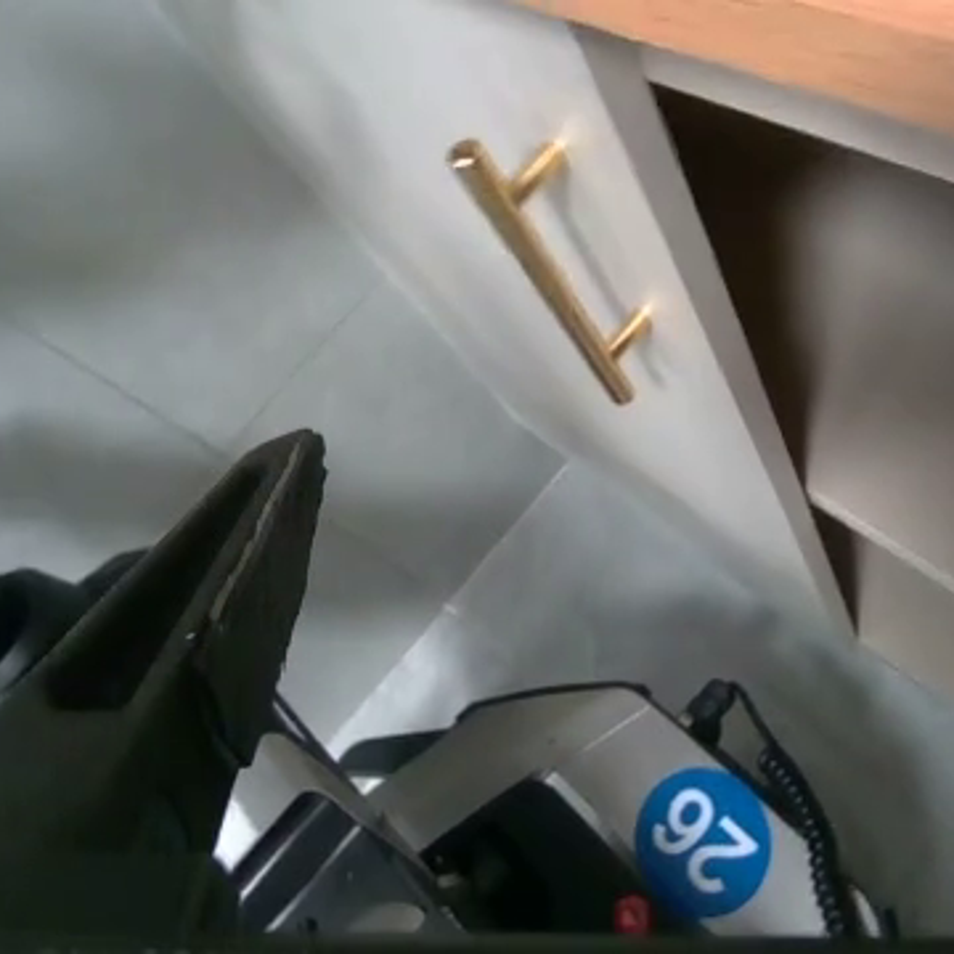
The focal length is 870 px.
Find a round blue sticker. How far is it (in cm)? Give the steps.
Location: (703, 825)
Opposite edges: (640, 858), (766, 826)
Size in the image = √((766 - 640)² + (858 - 826)²) = 130 px
Physical size ≈ 9.9 cm
Depth = focal length · physical size / size in the image = 870 · 9.9 / 130 = 66.3 cm
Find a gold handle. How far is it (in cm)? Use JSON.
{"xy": [502, 189], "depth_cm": 29.4}
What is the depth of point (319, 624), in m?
0.969
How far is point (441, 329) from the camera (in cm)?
83.1
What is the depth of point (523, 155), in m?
0.323
